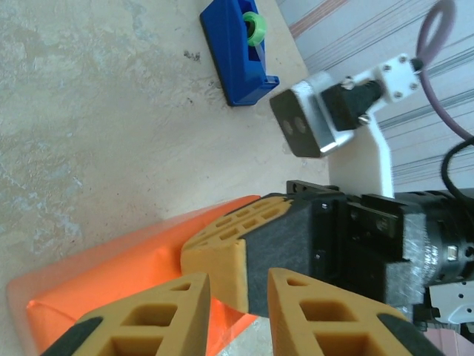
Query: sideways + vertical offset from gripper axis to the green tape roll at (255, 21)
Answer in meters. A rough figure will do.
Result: It's 0.03 m to the right and 0.09 m up in the gripper's frame.
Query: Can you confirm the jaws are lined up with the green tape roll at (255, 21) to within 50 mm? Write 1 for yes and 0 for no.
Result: 0
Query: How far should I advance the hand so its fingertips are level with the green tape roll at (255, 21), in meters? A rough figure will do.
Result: Looks like 0.39 m.
